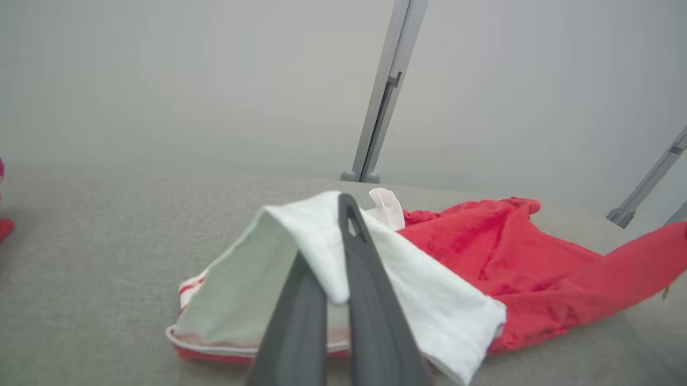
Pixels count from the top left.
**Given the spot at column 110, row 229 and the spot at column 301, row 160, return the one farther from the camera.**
The spot at column 301, row 160.

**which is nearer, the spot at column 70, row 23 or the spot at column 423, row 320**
The spot at column 423, row 320.

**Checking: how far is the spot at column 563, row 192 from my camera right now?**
Roughly 35 inches.

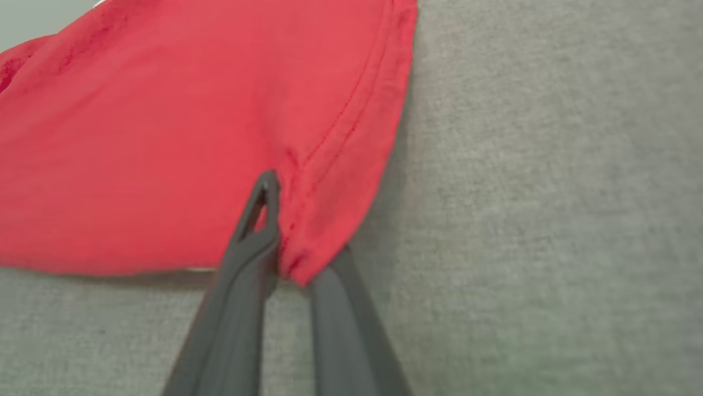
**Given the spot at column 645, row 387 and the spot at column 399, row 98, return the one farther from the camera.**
The spot at column 399, row 98.

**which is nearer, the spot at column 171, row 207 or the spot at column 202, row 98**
The spot at column 171, row 207.

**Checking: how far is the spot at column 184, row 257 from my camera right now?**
Roughly 5 inches.

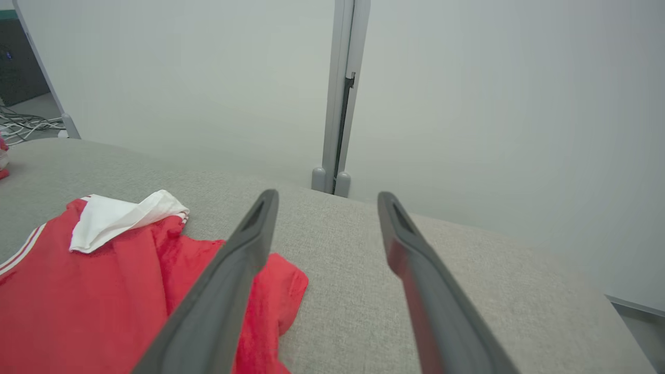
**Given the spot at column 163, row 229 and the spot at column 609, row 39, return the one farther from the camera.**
The spot at column 609, row 39.

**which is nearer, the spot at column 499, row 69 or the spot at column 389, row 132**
The spot at column 499, row 69.

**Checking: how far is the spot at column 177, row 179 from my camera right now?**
Roughly 16 inches.

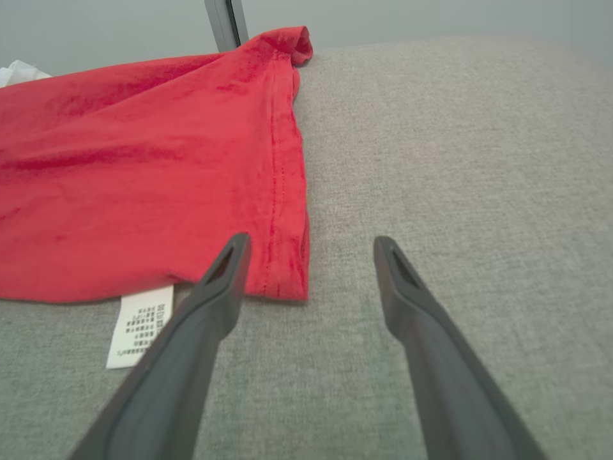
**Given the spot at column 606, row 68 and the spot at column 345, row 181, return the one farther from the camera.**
The spot at column 606, row 68.

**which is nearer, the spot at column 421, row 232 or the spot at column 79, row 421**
The spot at column 79, row 421.

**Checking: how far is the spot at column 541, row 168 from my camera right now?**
Roughly 7 inches.

